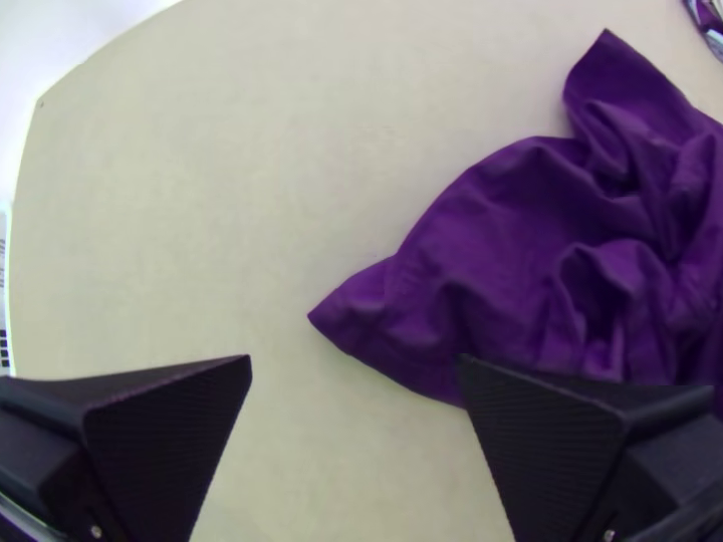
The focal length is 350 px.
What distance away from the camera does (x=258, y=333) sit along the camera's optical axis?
0.19 m

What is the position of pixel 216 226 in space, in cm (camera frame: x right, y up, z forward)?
(-8.9, 2.8, 20.0)

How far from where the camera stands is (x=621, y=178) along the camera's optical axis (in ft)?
0.50

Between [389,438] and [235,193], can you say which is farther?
[235,193]

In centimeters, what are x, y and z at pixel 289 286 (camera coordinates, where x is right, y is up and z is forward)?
(-4.0, -0.9, 19.0)

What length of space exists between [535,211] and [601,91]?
0.388ft

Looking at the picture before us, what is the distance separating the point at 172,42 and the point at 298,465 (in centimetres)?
35.8

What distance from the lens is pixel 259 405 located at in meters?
0.18

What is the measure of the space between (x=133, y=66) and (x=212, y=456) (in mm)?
344

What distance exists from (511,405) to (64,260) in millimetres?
320

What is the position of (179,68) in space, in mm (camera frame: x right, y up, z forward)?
(-152, 172, 226)

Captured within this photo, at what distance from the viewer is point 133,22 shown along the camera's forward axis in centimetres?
25.9

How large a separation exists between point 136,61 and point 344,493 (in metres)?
0.40

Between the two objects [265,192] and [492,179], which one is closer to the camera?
[492,179]

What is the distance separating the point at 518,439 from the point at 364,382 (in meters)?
0.12

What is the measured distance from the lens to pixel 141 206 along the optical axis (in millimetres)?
209

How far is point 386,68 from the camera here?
0.674ft

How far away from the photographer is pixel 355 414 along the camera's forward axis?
177 mm

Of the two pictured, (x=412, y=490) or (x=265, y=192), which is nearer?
(x=412, y=490)

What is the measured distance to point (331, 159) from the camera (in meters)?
0.20

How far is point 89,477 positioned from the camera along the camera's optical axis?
0.114 feet
